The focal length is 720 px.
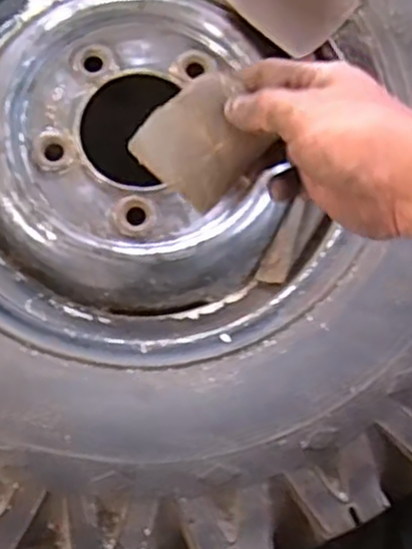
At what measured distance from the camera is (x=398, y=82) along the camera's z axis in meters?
0.677

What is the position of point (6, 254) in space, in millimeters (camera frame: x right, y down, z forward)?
(-182, -18, 651)

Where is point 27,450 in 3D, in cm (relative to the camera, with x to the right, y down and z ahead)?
(-13.5, 13.4, 53.6)

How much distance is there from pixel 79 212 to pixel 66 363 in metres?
0.147

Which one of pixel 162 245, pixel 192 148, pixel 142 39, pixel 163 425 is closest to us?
pixel 192 148

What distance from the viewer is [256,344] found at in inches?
23.95

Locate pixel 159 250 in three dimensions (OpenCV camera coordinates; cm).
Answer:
(-4.0, -2.0, 62.9)

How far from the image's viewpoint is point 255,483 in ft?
1.834

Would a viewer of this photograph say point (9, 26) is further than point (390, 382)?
Yes

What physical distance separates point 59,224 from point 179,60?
20.0 centimetres

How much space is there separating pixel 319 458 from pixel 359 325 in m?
0.114

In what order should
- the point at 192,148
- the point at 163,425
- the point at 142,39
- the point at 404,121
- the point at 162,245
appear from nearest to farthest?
the point at 404,121 → the point at 192,148 → the point at 163,425 → the point at 162,245 → the point at 142,39

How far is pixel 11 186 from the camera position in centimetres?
63.0

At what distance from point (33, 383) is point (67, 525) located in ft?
0.367

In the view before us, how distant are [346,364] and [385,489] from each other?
0.107m

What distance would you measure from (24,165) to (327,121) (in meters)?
0.358

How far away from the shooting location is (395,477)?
0.593 meters

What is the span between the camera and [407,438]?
58.4cm

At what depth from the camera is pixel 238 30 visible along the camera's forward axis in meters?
0.689

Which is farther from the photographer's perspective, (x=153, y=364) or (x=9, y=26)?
(x=9, y=26)

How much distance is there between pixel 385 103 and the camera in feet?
1.230

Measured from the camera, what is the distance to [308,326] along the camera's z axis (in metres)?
0.611

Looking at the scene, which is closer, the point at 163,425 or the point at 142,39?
the point at 163,425
